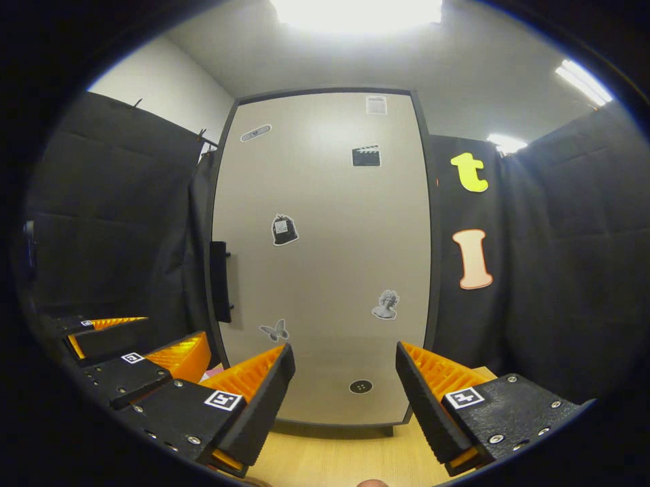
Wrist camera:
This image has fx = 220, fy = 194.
Which of these is closer to the viewer: pixel (445,145) or pixel (273,223)?
Answer:
Pixel (273,223).
For this image, determine the depth of pixel (474,322). (in centimeters)
Answer:
75.8 cm.
Please give distance of pixel (445,145) from pixel (529,235). (in centimeters)
Answer:
78.4 cm.
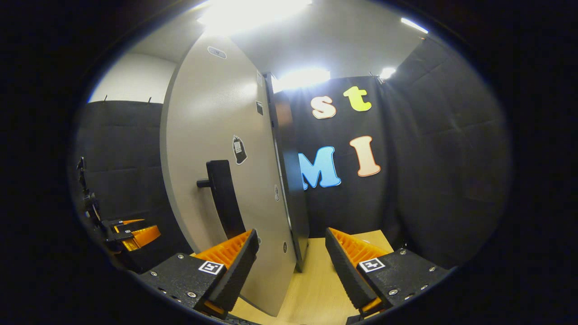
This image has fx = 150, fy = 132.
Which of these is closer to the viewer: pixel (181,183) or pixel (298,85)?
Answer:
Pixel (181,183).
For this image, determine the depth of pixel (324,58). (in centimeters)
Answer:
167.9 cm.
Please give distance of pixel (324,58) from pixel (278,257). (in centimeters)
Answer:
272.3 cm.
